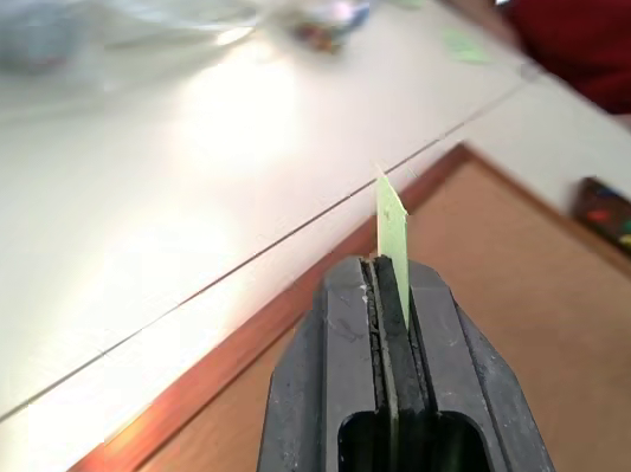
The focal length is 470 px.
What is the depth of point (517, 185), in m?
0.422
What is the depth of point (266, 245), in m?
0.299
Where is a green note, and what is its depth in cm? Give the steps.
Position in the image: (464, 50)
Edge pixels: (444, 37), (486, 63)
Span in pixels = √((486 − 444)² + (63 − 37)²) = 49 px
Real span ≈ 7.2 cm
Depth = focal length × real span / span in pixels = 470 × 7.2 / 49 = 69.1 cm
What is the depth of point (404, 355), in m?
0.068
